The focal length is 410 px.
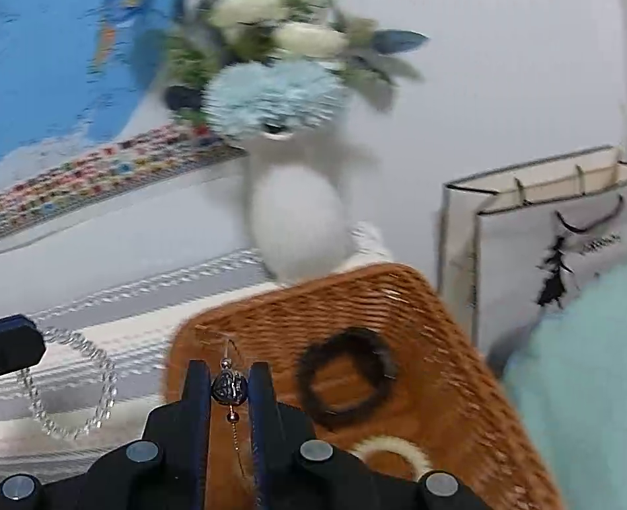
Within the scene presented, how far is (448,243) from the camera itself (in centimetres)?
51.3

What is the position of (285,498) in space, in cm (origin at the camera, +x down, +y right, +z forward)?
(4.7, -0.4, 6.9)

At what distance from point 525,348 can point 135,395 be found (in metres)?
0.331

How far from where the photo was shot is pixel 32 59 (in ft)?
1.081

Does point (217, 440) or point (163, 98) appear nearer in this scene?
point (217, 440)

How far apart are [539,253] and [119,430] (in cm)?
49.2

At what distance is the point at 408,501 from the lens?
0.229 feet

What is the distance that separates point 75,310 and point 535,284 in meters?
0.589

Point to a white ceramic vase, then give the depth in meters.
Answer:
(298, 219), 0.364 meters

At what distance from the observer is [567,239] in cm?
44.2

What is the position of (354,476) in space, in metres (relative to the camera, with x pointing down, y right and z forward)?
(0.043, 0.010, 0.072)

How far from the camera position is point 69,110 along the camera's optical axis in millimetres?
370

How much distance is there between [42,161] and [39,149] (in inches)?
0.56

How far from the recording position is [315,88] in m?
0.295

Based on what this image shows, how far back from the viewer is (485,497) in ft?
0.583

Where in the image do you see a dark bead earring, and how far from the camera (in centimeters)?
(229,388), 11.5 centimeters

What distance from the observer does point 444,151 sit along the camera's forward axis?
47.9 centimetres

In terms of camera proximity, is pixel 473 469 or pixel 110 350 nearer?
pixel 473 469

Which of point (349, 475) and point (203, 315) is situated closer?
point (349, 475)
